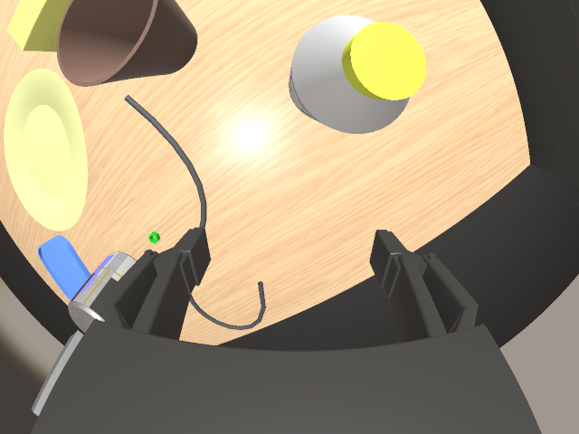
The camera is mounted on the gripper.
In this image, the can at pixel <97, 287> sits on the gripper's left.
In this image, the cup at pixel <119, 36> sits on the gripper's left.
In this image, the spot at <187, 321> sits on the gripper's left.
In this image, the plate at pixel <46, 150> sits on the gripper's left.
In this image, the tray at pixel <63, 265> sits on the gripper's left.
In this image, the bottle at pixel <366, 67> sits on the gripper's right.
